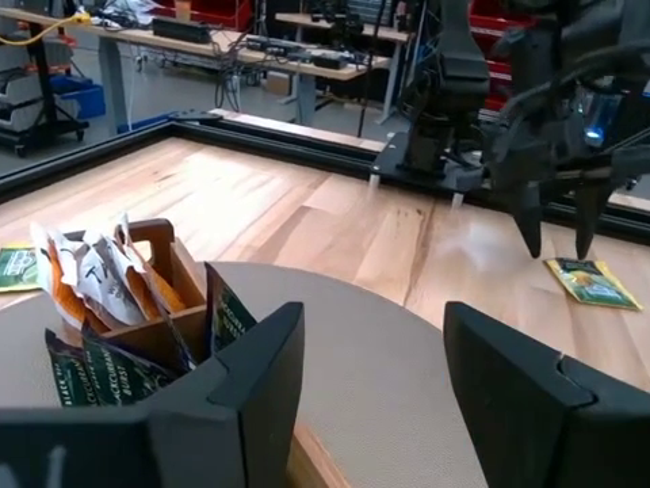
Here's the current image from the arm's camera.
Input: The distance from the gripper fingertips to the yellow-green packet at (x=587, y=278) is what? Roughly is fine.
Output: 0.39m
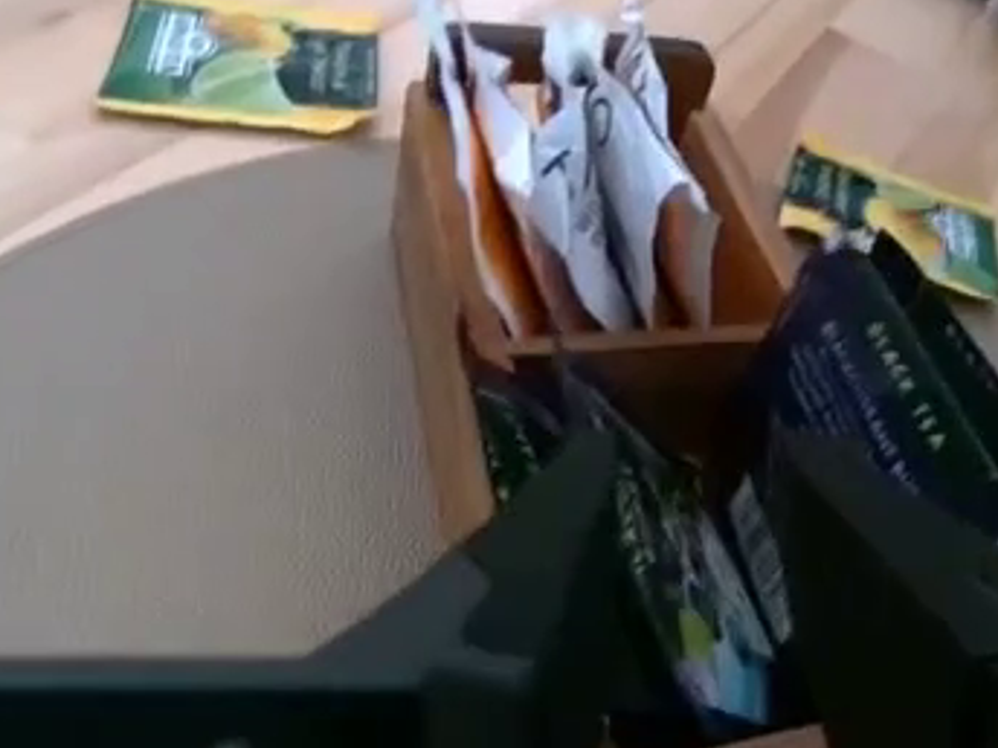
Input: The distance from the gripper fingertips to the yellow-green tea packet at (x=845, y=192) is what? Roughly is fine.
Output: 0.23m
